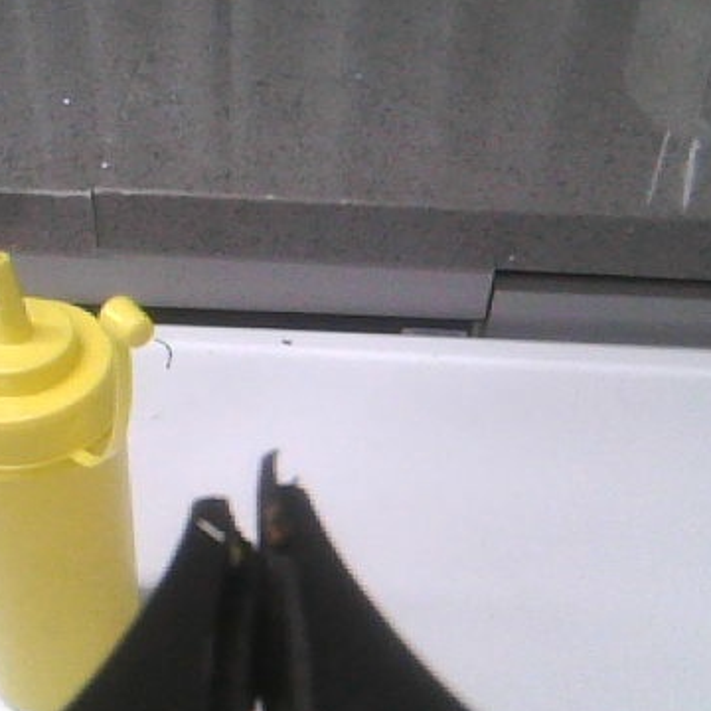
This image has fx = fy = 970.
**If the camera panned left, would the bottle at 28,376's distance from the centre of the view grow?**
No

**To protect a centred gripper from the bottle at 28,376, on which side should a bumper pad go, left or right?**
Left

